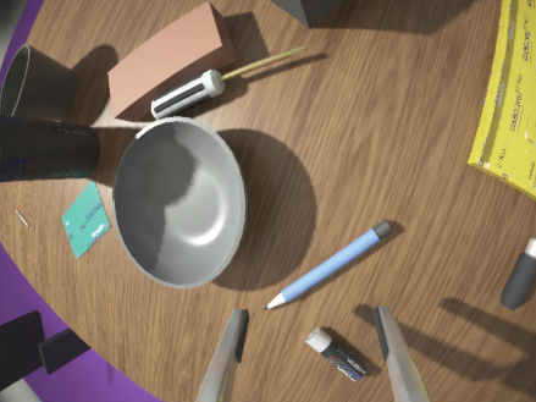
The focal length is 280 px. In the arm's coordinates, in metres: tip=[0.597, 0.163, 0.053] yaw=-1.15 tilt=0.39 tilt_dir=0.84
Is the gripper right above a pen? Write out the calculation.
Pen: at (333, 263)
Where the gripper would land: (322, 282)
Error right in the picture: about 0.009 m
Error up in the picture: about 0.017 m
Picture right, in the arm's axes = (cos(yaw), sin(yaw)) = (cos(-1.15), sin(-1.15)) = (0.408, -0.913)
Picture up, in the arm's axes = (-sin(yaw), cos(yaw)) = (0.913, 0.408)
Move = error right * picture right + error up * picture up = 0.009 * (0.408, -0.913) + 0.017 * (0.913, 0.408) = (0.019, -0.001) m
Goal = tip + move = (0.597, 0.163) + (0.019, -0.001) = (0.616, 0.162) m
Length of the move = sqrt(0.019^2 + (-0.001)^2) = 0.019 m
Lined up (within 0.02 m)? 0.019 < 0.02, so yes
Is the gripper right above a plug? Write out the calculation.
Plug: at (523, 275)
Where the gripper would land: (322, 282)
Error right in the picture: about 0.142 m
Error up in the picture: about 0.008 m
Picture right, in the arm's axes = (cos(yaw), sin(yaw)) = (cos(-1.15), sin(-1.15)) = (0.408, -0.913)
Picture up, in the arm's axes = (-sin(yaw), cos(yaw)) = (0.913, 0.408)
Move = error right * picture right + error up * picture up = 0.142 * (0.408, -0.913) + 0.008 * (0.913, 0.408) = (0.065, -0.126) m
Goal = tip + move = (0.597, 0.163) + (0.065, -0.126) = (0.662, 0.037) m
Length of the move = sqrt(0.065^2 + (-0.126)^2) = 0.142 m
Lined up (within 0.02 m)? 0.142 >= 0.02, so no
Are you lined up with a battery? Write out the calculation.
Battery: at (336, 354)
Where the gripper would land: (322, 282)
Error right in the picture: about 0.011 m
Error up in the picture: about -0.051 m
Picture right, in the arm's axes = (cos(yaw), sin(yaw)) = (cos(-1.15), sin(-1.15)) = (0.408, -0.913)
Picture up, in the arm's axes = (-sin(yaw), cos(yaw)) = (0.913, 0.408)
Move = error right * picture right + error up * picture up = 0.011 * (0.408, -0.913) + (-0.051) * (0.913, 0.408) = (-0.042, -0.031) m
Goal = tip + move = (0.597, 0.163) + (-0.042, -0.031) = (0.555, 0.132) m
Length of the move = sqrt((-0.042)^2 + (-0.031)^2) = 0.052 m
Lined up (within 0.02 m)? 0.052 >= 0.02, so no
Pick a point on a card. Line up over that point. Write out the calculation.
Card: at (86, 220)
Where the gripper would land: (322, 282)
Error right in the picture: about -0.242 m
Error up in the picture: about 0.042 m
Picture right, in the arm's axes = (cos(yaw), sin(yaw)) = (cos(-1.15), sin(-1.15)) = (0.408, -0.913)
Picture up, in the arm's axes = (-sin(yaw), cos(yaw)) = (0.913, 0.408)
Move = error right * picture right + error up * picture up = -0.242 * (0.408, -0.913) + 0.042 * (0.913, 0.408) = (-0.060, 0.238) m
Goal = tip + move = (0.597, 0.163) + (-0.060, 0.238) = (0.537, 0.401) m
Length of the move = sqrt((-0.060)^2 + 0.238^2) = 0.245 m
Lined up already (within 0.02 m)? 0.245 >= 0.02, so no
